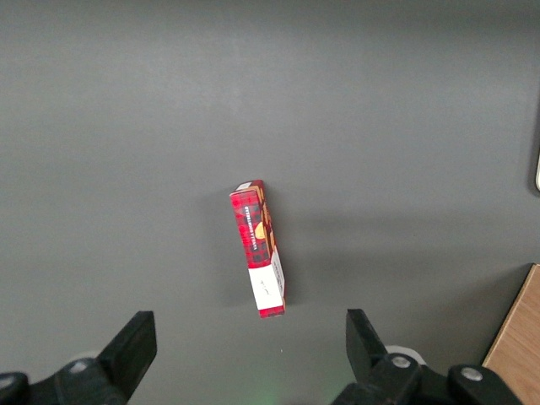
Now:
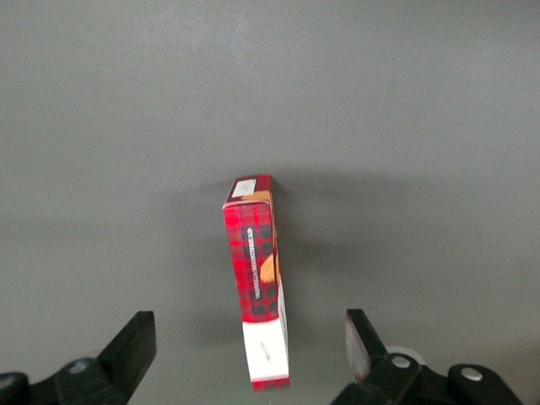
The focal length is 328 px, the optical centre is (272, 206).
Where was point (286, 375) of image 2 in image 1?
[281, 305]
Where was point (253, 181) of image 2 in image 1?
[249, 183]
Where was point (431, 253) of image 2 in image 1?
[379, 222]
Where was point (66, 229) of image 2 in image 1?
[136, 227]
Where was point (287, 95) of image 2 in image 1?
[266, 128]
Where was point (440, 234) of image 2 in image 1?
[382, 208]
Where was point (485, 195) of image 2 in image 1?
[408, 178]
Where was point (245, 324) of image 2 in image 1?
[249, 269]
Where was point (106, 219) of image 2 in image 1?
[161, 218]
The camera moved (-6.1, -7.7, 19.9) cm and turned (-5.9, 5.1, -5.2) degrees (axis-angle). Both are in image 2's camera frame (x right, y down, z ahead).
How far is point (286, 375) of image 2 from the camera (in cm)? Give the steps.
In image 1: (281, 305)
Lens distortion: small
Corrected for the turn = (281, 305) rotated by (5.9, -5.1, 5.2) degrees = (245, 268)
Parallax in y = 268 - 375 = -107 px
Pixels from centre = 268 - 206 = 62 px
Depth = (focal length * move down - pixels from centre * move ahead) / parallax = (328 * (-7.7) - 62 * 19.9) / (-107) = (-2525.6 - 1233.8) / (-107) = -3759.4 / (-107) = 35.1 cm
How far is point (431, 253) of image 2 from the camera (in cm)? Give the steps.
In image 1: (379, 222)
Lens distortion: small
Corrected for the turn = (379, 222) rotated by (5.9, -5.1, 5.2) degrees = (347, 196)
Parallax in x = 347 - 431 = -84 px
Pixels from centre = 347 - 272 = 75 px
Depth = (focal length * move right - pixels from centre * move ahead) / parallax = (328 * (-6.1) - 75 * 19.9) / (-84) = (-2000.8 - 1492.5) / (-84) = -3493.3 / (-84) = 41.6 cm
